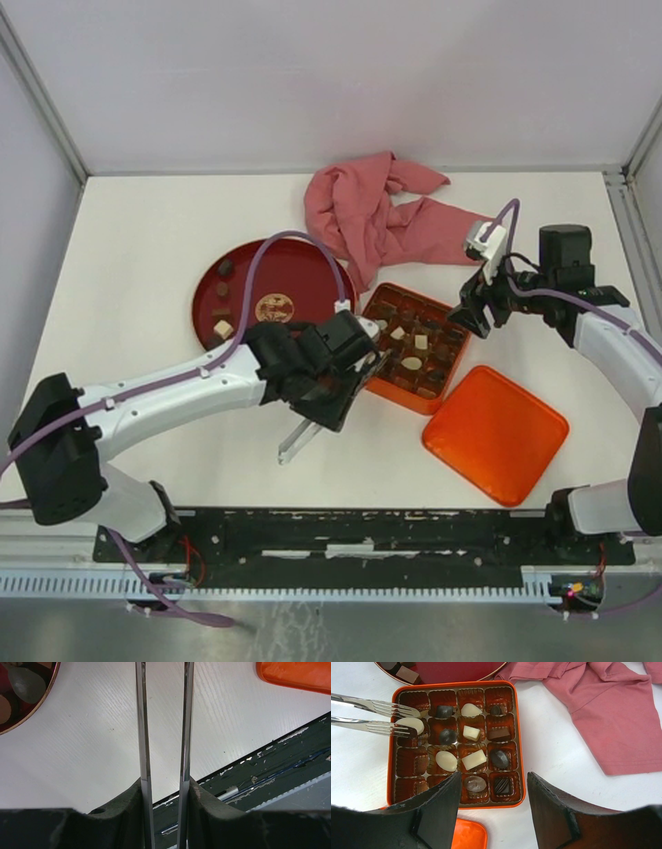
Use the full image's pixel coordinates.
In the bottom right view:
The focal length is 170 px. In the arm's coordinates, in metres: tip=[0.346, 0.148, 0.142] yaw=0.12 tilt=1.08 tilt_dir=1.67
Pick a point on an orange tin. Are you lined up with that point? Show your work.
Orange tin: pixel (520, 760)
Spot straight below the gripper: (492, 781)
Error right in the picture ≈ 0.038 m
Error up in the picture ≈ 0.028 m
Picture right, in the arm's axes = (cos(yaw), sin(yaw)) = (cos(0.12), sin(0.12)) = (0.993, 0.120)
Picture up, in the arm's axes = (-sin(yaw), cos(yaw)) = (-0.120, 0.993)
Move = error right × picture right + error up × picture up = 0.038 × (0.993, 0.120) + 0.028 × (-0.120, 0.993) = (0.034, 0.032) m
New position = tip + move = (0.346, 0.148) + (0.034, 0.032) = (0.380, 0.180) m
Length of the move = √(0.034² + 0.032²) = 0.047 m
Lined up (within 0.02 m)? 0.047 ≥ 0.02, so no
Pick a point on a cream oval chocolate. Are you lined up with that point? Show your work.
Cream oval chocolate: pixel (410, 724)
Spot straight below the gripper: (492, 781)
Error right in the picture ≈ -0.112 m
Error up in the picture ≈ 0.074 m
Picture right, in the arm's axes = (cos(yaw), sin(yaw)) = (cos(0.12), sin(0.12)) = (0.993, 0.120)
Picture up, in the arm's axes = (-sin(yaw), cos(yaw)) = (-0.120, 0.993)
Move = error right × picture right + error up × picture up = -0.112 × (0.993, 0.120) + 0.074 × (-0.120, 0.993) = (-0.120, 0.060) m
New position = tip + move = (0.346, 0.148) + (-0.120, 0.060) = (0.226, 0.208) m
Length of the move = √((-0.120)² + 0.060²) = 0.134 m
Lined up (within 0.02 m)? 0.134 ≥ 0.02, so no
